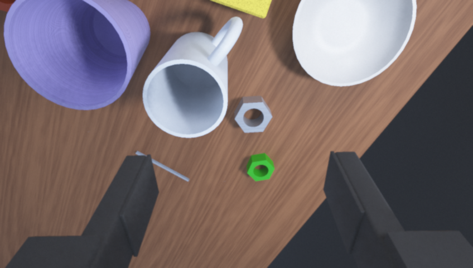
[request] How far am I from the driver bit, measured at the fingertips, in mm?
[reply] 282
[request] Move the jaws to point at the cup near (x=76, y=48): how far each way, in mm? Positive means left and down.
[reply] +152, -6
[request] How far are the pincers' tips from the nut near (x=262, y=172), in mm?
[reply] 271
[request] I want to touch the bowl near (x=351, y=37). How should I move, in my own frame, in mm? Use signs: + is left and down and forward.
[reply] -122, -6, +220
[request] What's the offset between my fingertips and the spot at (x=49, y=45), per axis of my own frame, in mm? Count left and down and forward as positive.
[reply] +157, -16, +144
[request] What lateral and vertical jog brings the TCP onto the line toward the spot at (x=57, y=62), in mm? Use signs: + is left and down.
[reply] +153, -3
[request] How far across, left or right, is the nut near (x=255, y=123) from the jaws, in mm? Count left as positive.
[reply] -21
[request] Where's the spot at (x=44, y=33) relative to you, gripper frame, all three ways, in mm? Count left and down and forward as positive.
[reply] +156, -27, +141
